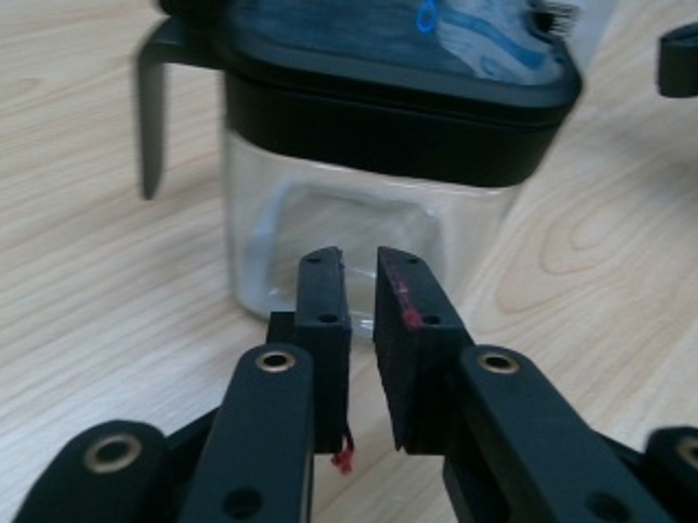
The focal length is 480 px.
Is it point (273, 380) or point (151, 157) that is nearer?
point (273, 380)

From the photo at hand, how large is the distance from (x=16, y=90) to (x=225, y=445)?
0.233 metres

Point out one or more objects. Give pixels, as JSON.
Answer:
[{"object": "jar", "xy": [374, 205]}]

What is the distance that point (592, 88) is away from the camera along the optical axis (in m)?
0.293

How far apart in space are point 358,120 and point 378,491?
91 mm

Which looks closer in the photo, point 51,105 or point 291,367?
point 291,367

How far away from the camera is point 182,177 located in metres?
0.187

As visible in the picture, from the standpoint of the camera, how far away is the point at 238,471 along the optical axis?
0.050 m

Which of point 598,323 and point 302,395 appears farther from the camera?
point 598,323

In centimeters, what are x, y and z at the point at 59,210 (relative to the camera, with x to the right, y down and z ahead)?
(-10.6, -1.9, 16.6)

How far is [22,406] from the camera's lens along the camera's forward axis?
0.119 meters

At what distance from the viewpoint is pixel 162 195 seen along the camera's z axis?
17.9 centimetres

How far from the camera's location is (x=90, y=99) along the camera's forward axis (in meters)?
0.212

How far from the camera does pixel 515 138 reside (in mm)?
95

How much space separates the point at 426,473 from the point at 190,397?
0.067 metres

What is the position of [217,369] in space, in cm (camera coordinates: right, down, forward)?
(-3.9, 3.2, 13.6)

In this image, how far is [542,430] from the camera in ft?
0.191

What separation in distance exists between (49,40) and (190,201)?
154mm
